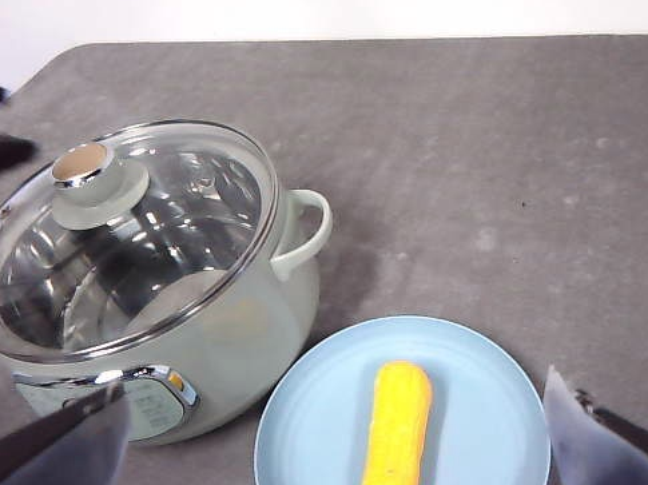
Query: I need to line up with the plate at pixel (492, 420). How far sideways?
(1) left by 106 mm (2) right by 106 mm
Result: (2)
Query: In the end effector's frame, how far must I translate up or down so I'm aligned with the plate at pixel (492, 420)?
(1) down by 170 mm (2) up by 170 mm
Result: (1)
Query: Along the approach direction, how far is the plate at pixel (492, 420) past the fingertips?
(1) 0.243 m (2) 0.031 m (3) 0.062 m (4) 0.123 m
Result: (1)
